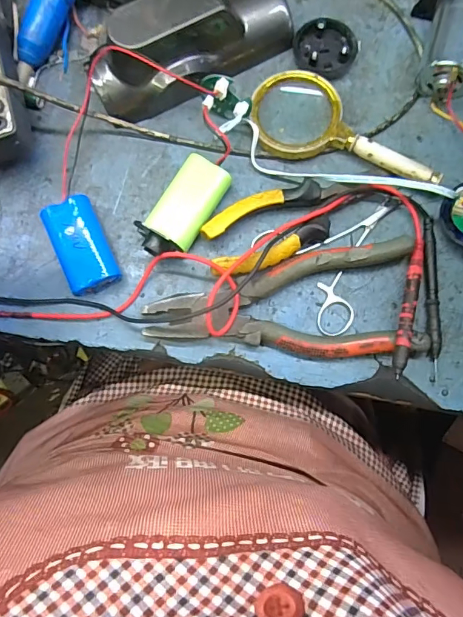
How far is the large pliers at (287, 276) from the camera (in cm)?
31.6
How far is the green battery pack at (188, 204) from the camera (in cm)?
33.0
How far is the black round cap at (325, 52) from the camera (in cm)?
35.3
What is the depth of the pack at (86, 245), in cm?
32.9
